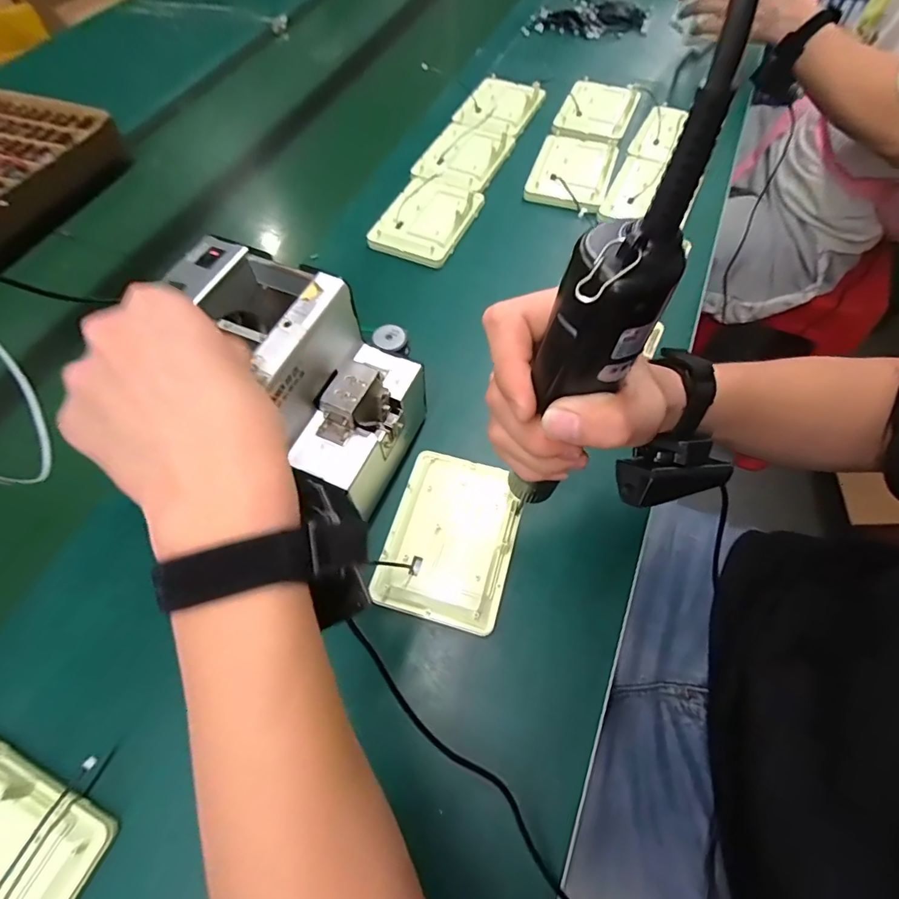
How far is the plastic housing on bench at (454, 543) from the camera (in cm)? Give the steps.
Edges: (476, 462), (428, 621)
True span ≈ 13.4 cm
Span in pixels = √((476 − 428)² + (621 − 462)²) = 166 px
Focal length ≈ 470 px
Distance = focal length × true span ÷ span in pixels = 470 × 13.4 ÷ 166 = 37.9 cm
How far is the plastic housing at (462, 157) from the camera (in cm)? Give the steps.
Edges: (411, 174), (514, 138)
True span ≈ 14.7 cm
Span in pixels = √((514 − 411)² + (174 − 138)²) = 109 px
Distance = focal length × true span ÷ span in pixels = 470 × 14.7 ÷ 109 = 63.4 cm
